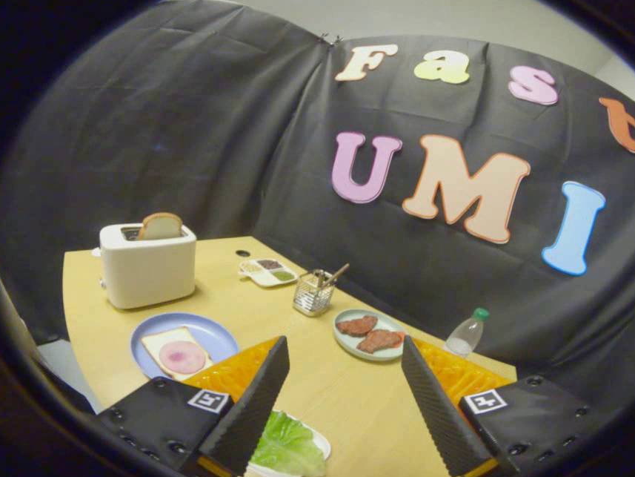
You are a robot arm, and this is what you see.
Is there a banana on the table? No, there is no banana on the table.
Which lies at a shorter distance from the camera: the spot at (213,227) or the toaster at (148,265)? The toaster at (148,265)
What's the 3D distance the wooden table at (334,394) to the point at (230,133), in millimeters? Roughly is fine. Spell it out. One thousand one hundred six millimetres
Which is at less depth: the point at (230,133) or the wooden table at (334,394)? The wooden table
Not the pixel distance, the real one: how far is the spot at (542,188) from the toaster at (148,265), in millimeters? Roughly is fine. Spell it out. Nine hundred seventy-eight millimetres
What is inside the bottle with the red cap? The bottle's cap is green, not red, and it's hard to tell what, if anything, is inside.
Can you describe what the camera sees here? A two-fingered gripper with black and orange jaws reaches over a light wooden table set with food, including bread topped with a pink slice, pieces of cooked meat and green lettuce. A white toaster, a metal wire holder and a clear bottle are also on the table. Behind it hangs a black curtain decorated with large colorful letters.
